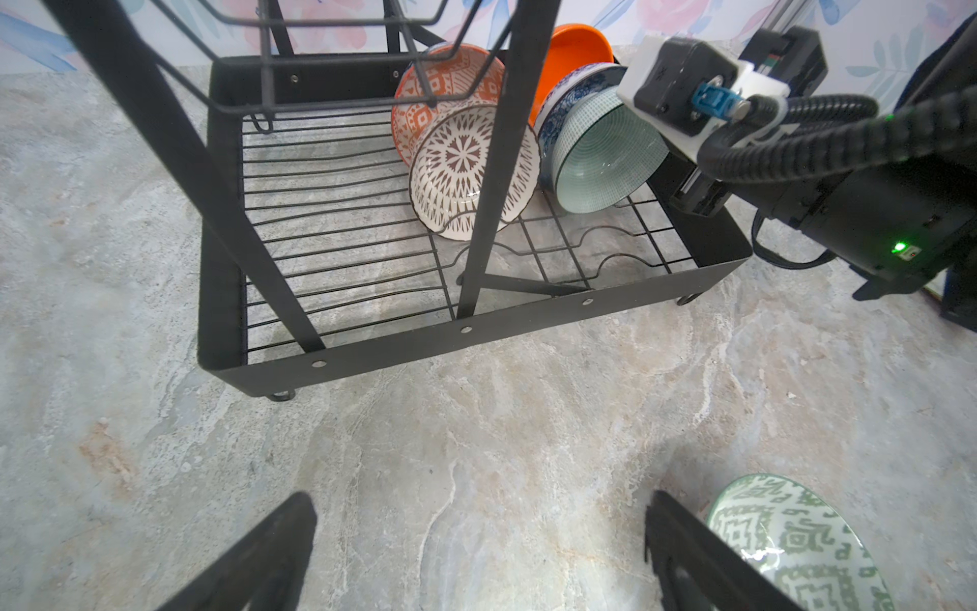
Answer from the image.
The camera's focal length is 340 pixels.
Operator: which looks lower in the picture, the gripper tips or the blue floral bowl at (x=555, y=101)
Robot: the gripper tips
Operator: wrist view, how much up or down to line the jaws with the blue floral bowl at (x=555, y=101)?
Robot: up 10.8cm
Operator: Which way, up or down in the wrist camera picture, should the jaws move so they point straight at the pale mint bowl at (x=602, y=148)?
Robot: up
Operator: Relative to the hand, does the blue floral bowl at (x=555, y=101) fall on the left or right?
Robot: right
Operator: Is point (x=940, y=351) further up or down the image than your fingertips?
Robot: up
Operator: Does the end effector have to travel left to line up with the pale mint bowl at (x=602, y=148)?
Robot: no
